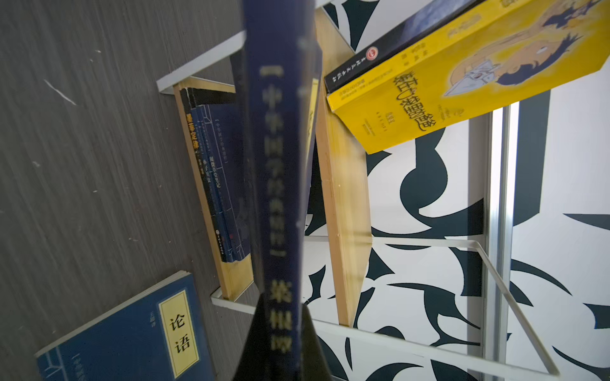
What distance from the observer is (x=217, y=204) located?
0.865ft

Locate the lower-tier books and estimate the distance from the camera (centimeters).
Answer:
(218, 184), 25.7 centimeters

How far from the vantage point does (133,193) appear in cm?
23.7

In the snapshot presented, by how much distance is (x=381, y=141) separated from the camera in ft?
0.882

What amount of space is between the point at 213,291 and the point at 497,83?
0.413m

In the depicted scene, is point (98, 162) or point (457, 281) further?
point (457, 281)

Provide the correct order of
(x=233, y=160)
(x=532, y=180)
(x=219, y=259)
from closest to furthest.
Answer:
(x=233, y=160) < (x=219, y=259) < (x=532, y=180)

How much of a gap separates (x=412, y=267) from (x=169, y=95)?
535 mm

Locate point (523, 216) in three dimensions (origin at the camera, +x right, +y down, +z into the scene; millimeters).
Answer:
(390, 36, 359)

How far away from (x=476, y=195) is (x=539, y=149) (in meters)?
0.099

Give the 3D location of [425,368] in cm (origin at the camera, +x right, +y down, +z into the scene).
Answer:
(31.8, 38.6, 50.3)

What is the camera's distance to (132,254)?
0.765 ft

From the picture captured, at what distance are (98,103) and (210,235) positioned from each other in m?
0.177

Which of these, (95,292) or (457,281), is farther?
(457,281)

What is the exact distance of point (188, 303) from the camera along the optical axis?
268 mm

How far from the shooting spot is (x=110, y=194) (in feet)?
0.714

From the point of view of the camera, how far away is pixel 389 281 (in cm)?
49.4

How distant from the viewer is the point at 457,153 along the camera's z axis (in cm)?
37.9
